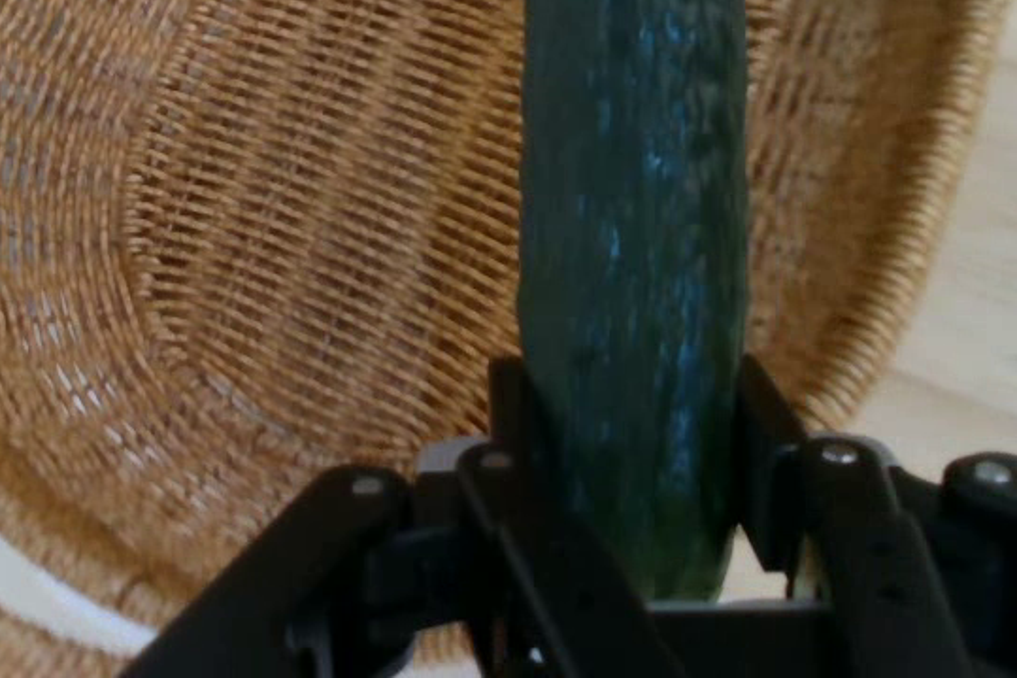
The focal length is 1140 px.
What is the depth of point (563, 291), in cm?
15.8
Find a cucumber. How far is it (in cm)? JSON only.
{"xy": [633, 291], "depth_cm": 15.3}
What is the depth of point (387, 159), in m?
0.331
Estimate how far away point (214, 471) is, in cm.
30.3
